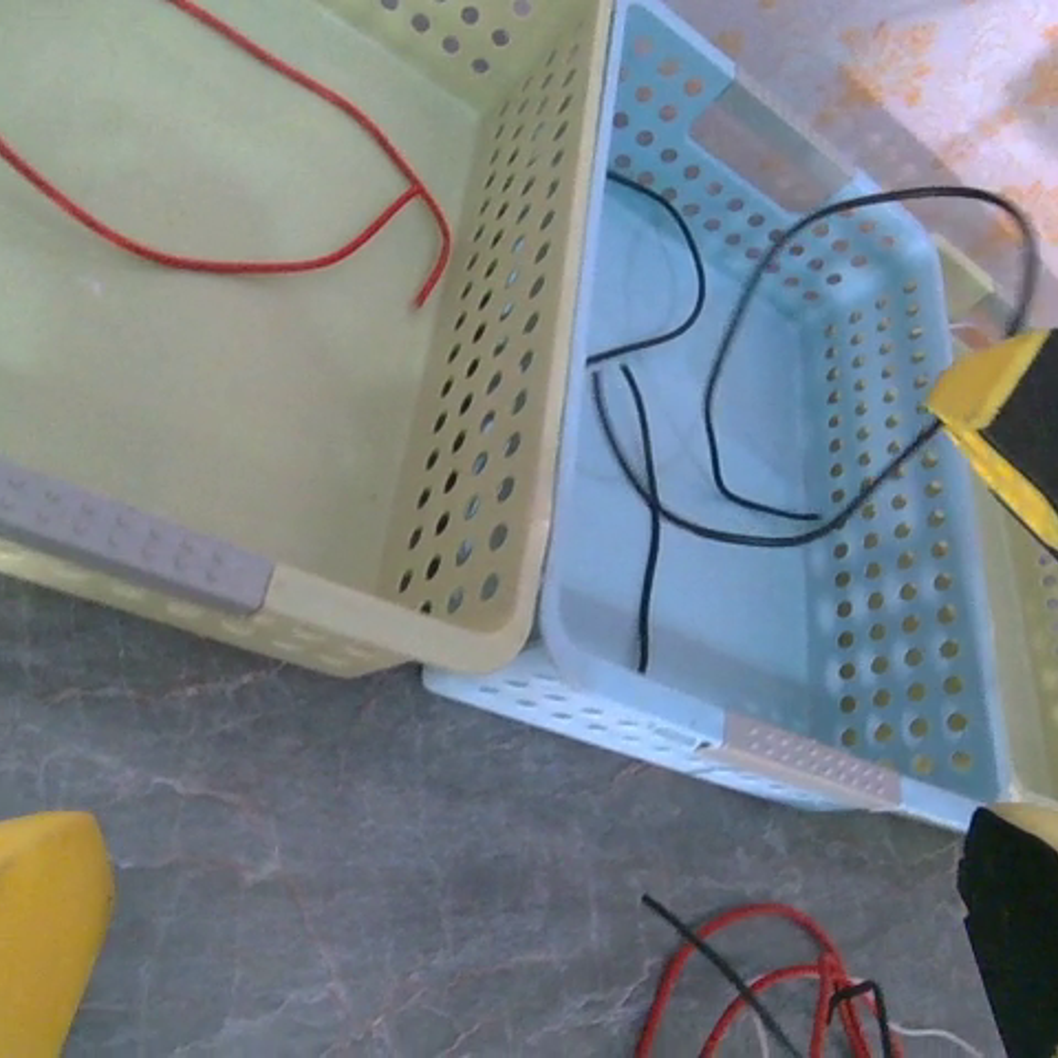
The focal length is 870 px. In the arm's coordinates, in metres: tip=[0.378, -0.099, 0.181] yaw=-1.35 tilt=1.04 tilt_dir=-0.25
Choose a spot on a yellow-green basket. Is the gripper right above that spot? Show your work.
Yellow-green basket: at (486, 397)
Going straight down, the gripper lands at: (127, 892)
Error right in the picture: about 0.069 m
Error up in the picture: about 0.142 m
Picture right, in the arm's axes = (cos(yaw), sin(yaw)) = (cos(-1.35), sin(-1.35)) = (0.219, -0.976)
Picture up, in the arm's axes = (-sin(yaw), cos(yaw)) = (0.976, 0.219)
Move = error right * picture right + error up * picture up = 0.069 * (0.219, -0.976) + 0.142 * (0.976, 0.219) = (0.154, -0.036) m
Target = tip + move = (0.378, -0.099) + (0.154, -0.036) = (0.532, -0.135) m
Distance to move = sqrt(0.154^2 + (-0.036)^2) = 0.158 m
Lined up (within 0.02 m)? 0.158 >= 0.02, so no
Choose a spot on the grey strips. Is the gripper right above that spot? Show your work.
Grey strips: at (67, 521)
Going straight down, the gripper lands at: (127, 892)
Error right in the picture: about -0.041 m
Error up in the picture: about 0.060 m
Picture right, in the arm's axes = (cos(yaw), sin(yaw)) = (cos(-1.35), sin(-1.35)) = (0.219, -0.976)
Picture up, in the arm's axes = (-sin(yaw), cos(yaw)) = (0.976, 0.219)
Move = error right * picture right + error up * picture up = -0.041 * (0.219, -0.976) + 0.060 * (0.976, 0.219) = (0.050, 0.053) m
Target = tip + move = (0.378, -0.099) + (0.050, 0.053) = (0.428, -0.046) m
Distance to move = sqrt(0.050^2 + 0.053^2) = 0.073 m
Lined up (within 0.02 m)? 0.073 >= 0.02, so no
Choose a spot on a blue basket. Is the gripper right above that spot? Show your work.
Blue basket: at (926, 640)
Going straight down, the gripper lands at: (127, 892)
Error right in the picture: about 0.275 m
Error up in the picture: about 0.096 m
Picture right, in the arm's axes = (cos(yaw), sin(yaw)) = (cos(-1.35), sin(-1.35)) = (0.219, -0.976)
Picture up, in the arm's axes = (-sin(yaw), cos(yaw)) = (0.976, 0.219)
Move = error right * picture right + error up * picture up = 0.275 * (0.219, -0.976) + 0.096 * (0.976, 0.219) = (0.154, -0.247) m
Target = tip + move = (0.378, -0.099) + (0.154, -0.247) = (0.532, -0.346) m
Distance to move = sqrt(0.154^2 + (-0.247)^2) = 0.291 m
Lined up (within 0.02 m)? 0.291 >= 0.02, so no
